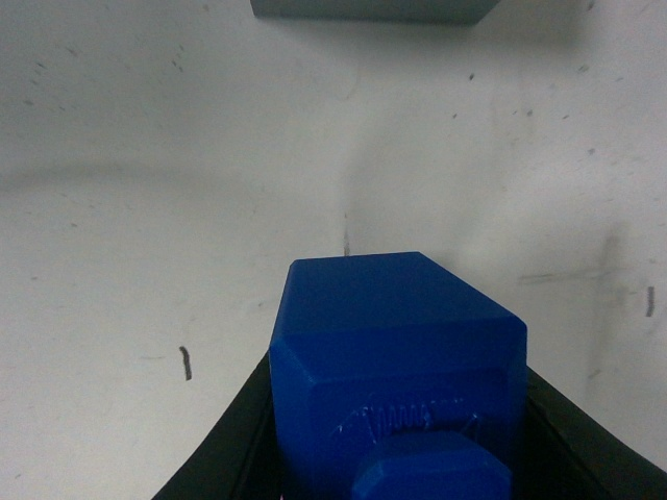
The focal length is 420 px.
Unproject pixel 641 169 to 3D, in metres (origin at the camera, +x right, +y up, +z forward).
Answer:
(0.142, 0.040, 0.190)

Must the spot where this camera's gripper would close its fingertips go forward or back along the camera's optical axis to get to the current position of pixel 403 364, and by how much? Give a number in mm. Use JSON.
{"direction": "back", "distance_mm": 34}

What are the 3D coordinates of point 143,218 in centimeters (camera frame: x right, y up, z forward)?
(-7.8, 1.5, 16.8)

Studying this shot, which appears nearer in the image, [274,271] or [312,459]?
[312,459]

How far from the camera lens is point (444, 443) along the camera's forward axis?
2.45 inches

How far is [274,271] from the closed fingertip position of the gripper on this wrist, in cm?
8.6

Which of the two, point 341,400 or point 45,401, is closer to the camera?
point 341,400

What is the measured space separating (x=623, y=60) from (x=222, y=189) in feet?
0.604

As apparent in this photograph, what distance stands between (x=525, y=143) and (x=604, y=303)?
88mm

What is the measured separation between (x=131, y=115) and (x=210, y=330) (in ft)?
0.306

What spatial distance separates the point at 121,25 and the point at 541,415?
0.186 m

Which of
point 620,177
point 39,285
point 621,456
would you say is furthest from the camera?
point 620,177

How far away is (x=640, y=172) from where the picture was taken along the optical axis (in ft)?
0.625

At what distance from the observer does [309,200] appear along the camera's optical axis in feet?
0.575

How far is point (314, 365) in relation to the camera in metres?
0.066

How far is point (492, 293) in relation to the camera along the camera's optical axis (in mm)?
191

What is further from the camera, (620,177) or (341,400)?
(620,177)

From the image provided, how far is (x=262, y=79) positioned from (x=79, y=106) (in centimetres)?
7.2

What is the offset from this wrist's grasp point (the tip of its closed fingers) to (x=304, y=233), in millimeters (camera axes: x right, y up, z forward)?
(-20, 32, 77)

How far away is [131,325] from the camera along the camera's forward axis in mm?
174

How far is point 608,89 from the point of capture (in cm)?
18.3

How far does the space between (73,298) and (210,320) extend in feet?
0.183

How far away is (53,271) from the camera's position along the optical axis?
0.167 metres

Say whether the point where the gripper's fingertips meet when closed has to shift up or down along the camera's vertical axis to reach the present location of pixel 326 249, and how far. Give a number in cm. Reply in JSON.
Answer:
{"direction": "up", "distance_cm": 2.5}

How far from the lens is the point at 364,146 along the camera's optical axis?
0.174 m

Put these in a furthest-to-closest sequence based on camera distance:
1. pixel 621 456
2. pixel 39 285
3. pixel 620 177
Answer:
pixel 620 177 > pixel 39 285 > pixel 621 456

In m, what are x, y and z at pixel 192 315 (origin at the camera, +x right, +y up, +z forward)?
(-0.060, -0.026, 0.177)
